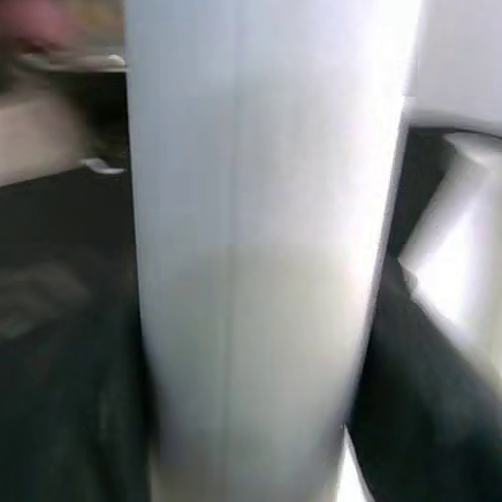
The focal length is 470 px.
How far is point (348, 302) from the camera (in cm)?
6.3
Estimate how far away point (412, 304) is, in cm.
7.2
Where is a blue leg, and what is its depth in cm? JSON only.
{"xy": [272, 227], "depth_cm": 5.7}
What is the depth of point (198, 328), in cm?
6.4
